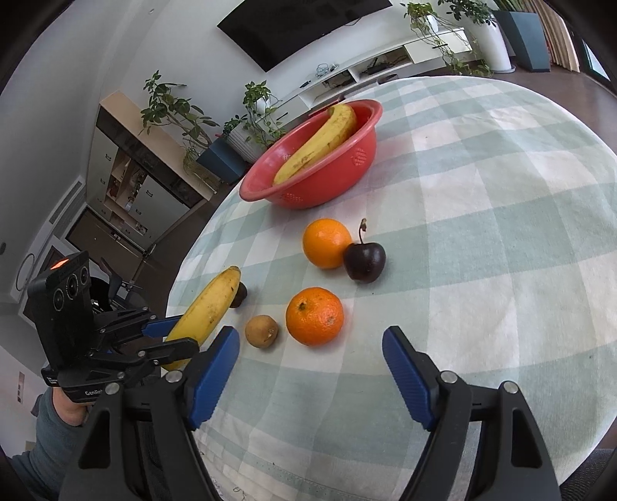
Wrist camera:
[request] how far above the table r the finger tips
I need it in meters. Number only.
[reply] 0.030
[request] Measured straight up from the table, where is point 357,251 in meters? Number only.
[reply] 0.020
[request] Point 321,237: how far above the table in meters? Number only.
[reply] 0.029
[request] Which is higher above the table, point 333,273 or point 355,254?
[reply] point 355,254
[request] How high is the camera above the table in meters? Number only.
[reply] 0.130
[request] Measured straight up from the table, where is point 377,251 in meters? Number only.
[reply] 0.017
